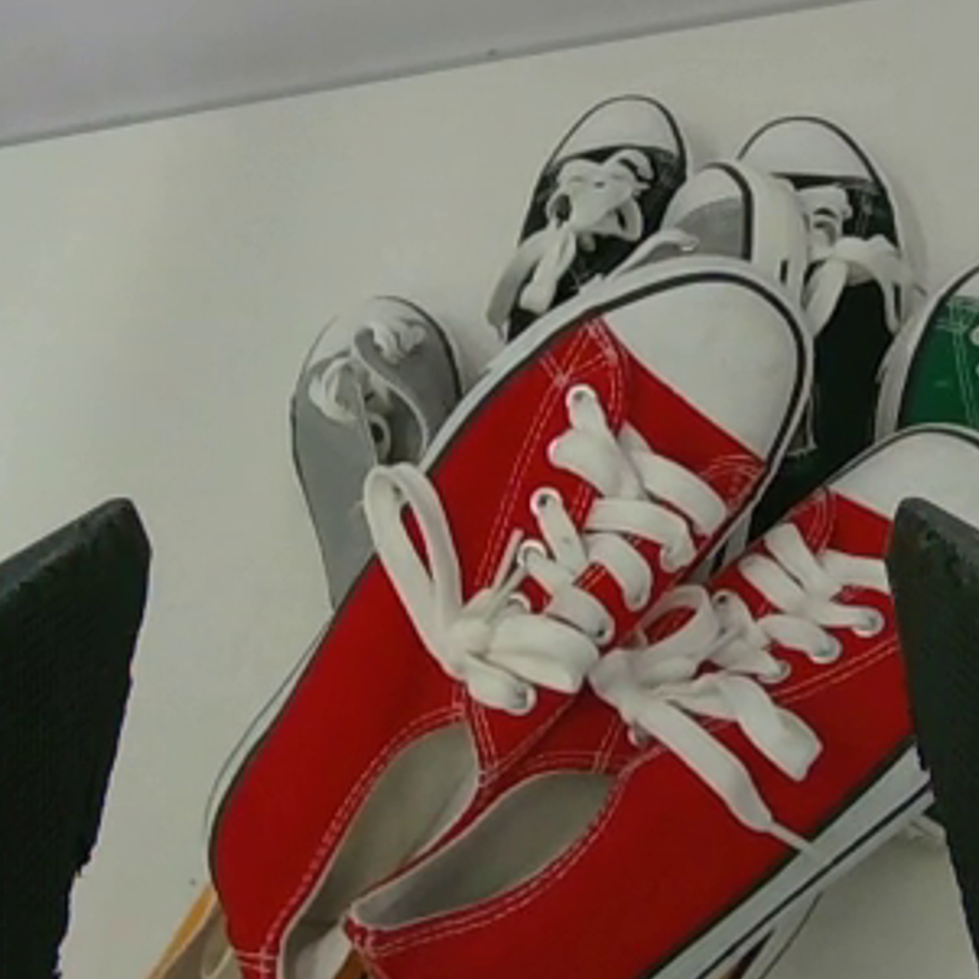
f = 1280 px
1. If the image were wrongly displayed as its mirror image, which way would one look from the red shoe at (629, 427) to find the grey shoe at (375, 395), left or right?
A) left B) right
B
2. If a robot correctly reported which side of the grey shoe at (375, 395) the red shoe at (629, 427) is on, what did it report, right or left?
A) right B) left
A
